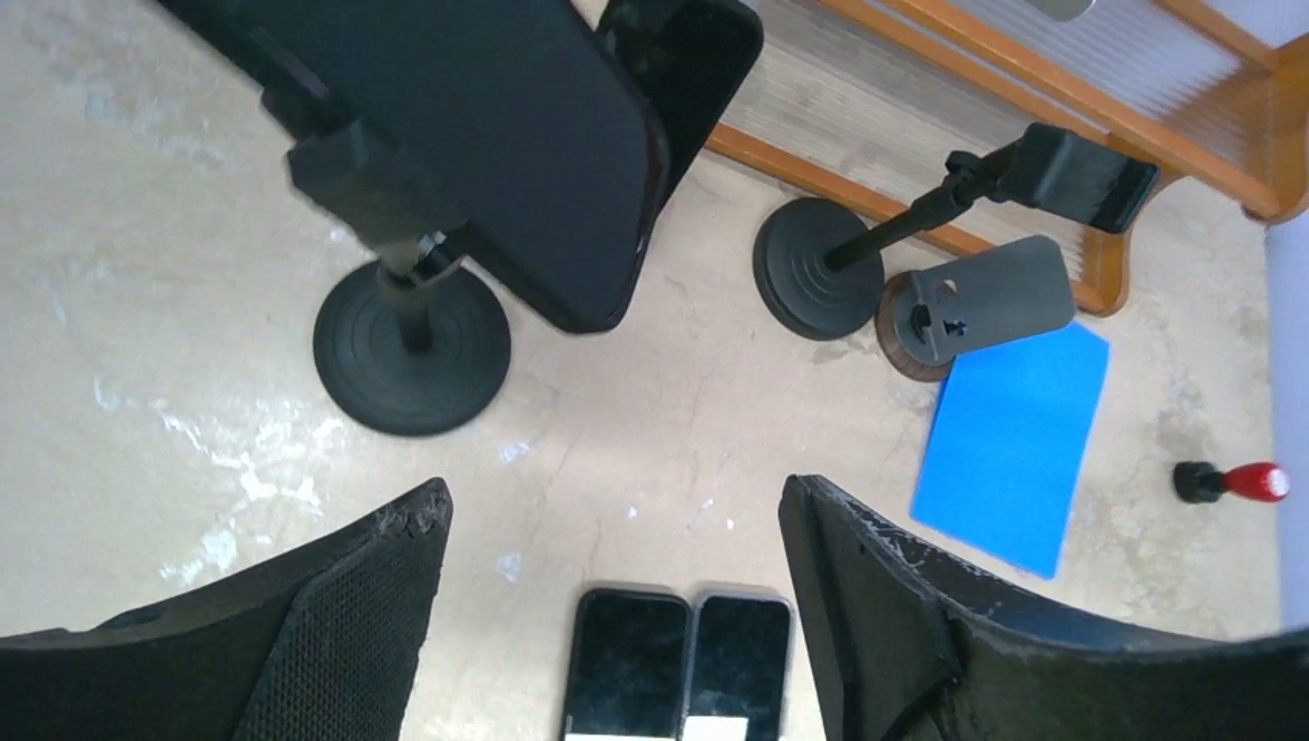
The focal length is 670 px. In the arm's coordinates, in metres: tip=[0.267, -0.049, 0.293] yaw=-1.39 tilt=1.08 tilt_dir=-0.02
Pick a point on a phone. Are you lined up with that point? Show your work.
Phone: pixel (624, 687)
Going straight down, the gripper lands at: (483, 508)
Offset right in the image ≈ 0.090 m
Offset up in the image ≈ -0.108 m
Image right, in the arm's axes = (cos(yaw), sin(yaw)) = (cos(-1.39), sin(-1.39)) = (0.180, -0.984)
Image up, in the arm's axes = (-sin(yaw), cos(yaw)) = (0.984, 0.180)
Move = offset right × image right + offset up × image up = 0.090 × (0.180, -0.984) + (-0.108) × (0.984, 0.180) = (-0.090, -0.108) m
Target = tip + move = (0.267, -0.049) + (-0.090, -0.108) = (0.177, -0.157) m
Distance to move = √((-0.090)² + (-0.108)²) = 0.141 m
Lined up (within 0.02 m)? 0.141 ≥ 0.02, so no
